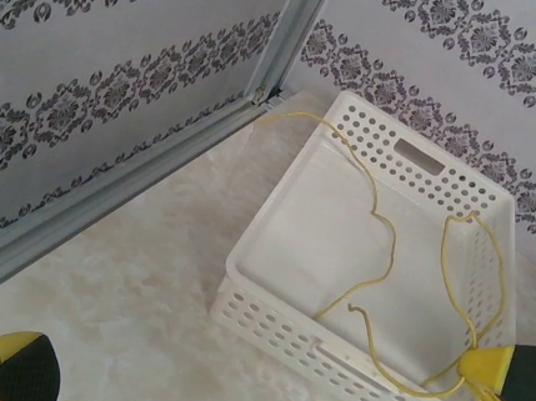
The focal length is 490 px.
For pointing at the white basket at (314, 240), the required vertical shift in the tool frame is down.
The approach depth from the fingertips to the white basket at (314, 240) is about 14.9 inches.
